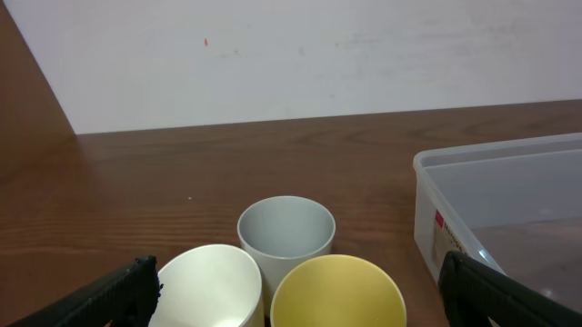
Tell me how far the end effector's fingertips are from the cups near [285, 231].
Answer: 183 millimeters
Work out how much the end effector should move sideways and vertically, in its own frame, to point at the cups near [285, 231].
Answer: left: 7 millimeters, down: 105 millimeters
